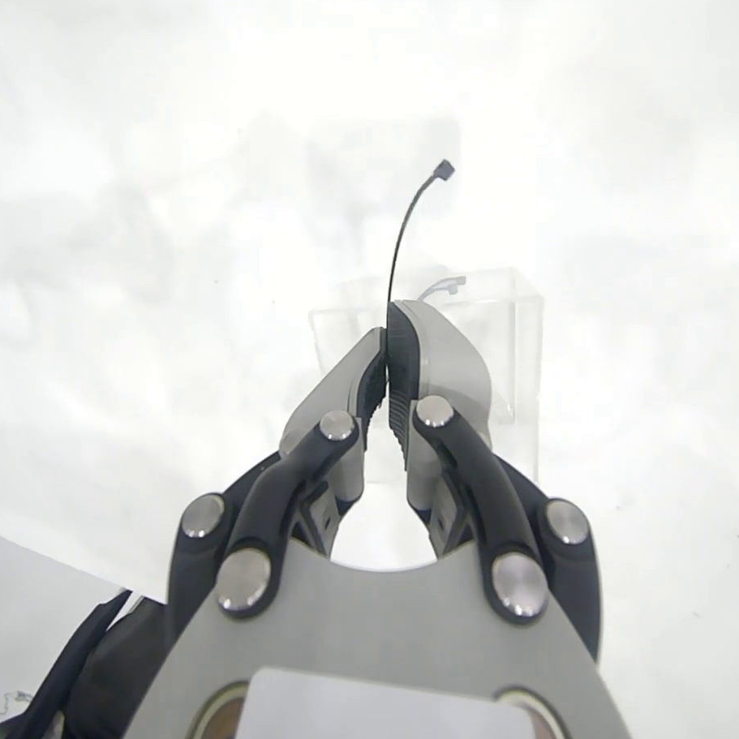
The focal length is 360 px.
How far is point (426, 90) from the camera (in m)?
0.15
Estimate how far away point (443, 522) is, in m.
0.08
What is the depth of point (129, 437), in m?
0.26
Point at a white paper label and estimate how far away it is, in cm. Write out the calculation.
Location: (305, 725)
Opposite edges: (239, 723), (531, 723)
Size in the image = 531 − 239 = 292 px
Physical size ≈ 3.8 cm
Distance from the camera = focal length × physical size / size in the image = 360 × 3.8 / 292 = 4.7 cm
